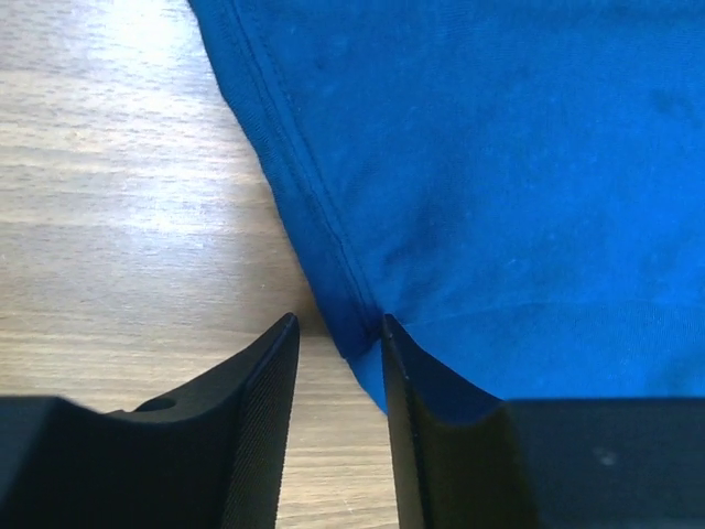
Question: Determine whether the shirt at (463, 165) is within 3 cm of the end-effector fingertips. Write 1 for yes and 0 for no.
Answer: 0

